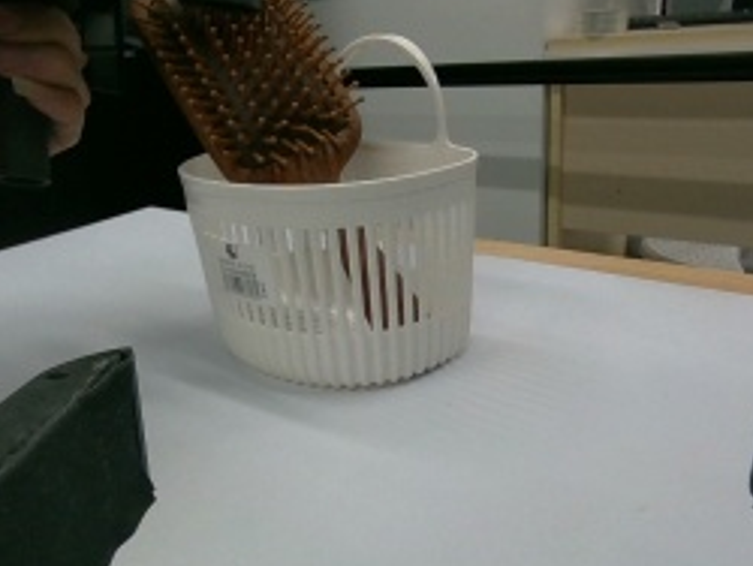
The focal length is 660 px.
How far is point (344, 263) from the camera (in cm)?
29.0
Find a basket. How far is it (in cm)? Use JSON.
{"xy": [335, 293], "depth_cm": 29.5}
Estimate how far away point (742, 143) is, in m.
1.269
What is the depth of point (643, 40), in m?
1.259
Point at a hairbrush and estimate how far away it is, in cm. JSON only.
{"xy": [257, 73], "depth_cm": 32.8}
